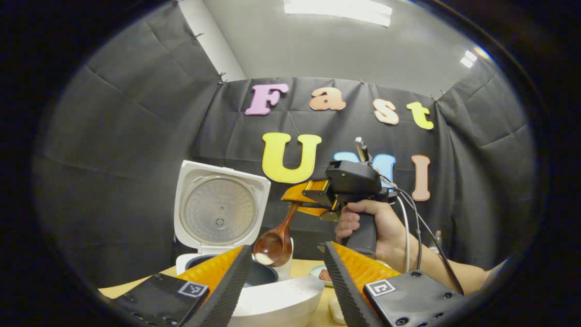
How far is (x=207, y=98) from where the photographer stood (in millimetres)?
1116

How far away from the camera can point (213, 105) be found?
1.14 metres

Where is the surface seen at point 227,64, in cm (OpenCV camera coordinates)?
(-89.6, -165.9, 188.1)

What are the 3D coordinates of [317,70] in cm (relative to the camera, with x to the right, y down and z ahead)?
(44.7, -171.2, 227.0)

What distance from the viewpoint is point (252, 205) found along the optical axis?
439 mm

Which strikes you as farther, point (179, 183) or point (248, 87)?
point (248, 87)

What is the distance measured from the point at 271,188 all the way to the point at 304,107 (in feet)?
2.15

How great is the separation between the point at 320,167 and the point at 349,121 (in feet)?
1.31

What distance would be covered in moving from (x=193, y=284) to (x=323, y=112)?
3.712 ft

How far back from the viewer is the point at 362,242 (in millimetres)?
185

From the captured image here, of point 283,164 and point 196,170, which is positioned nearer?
point 196,170

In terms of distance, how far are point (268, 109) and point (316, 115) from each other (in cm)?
33.7

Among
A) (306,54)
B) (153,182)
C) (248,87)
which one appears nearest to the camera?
(153,182)

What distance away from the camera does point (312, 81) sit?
1.16 meters

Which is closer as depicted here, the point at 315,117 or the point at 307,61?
the point at 315,117

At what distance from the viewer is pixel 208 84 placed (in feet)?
3.58

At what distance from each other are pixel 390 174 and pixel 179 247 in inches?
55.98

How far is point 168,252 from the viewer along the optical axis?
0.66 m

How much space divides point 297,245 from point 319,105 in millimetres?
1014

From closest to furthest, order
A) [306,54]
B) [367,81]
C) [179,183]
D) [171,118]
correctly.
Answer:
[179,183], [171,118], [306,54], [367,81]

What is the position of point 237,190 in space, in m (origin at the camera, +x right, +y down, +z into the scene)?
(-0.139, 0.080, 0.409)

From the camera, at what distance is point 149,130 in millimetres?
629

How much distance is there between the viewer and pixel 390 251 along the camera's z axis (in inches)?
6.77
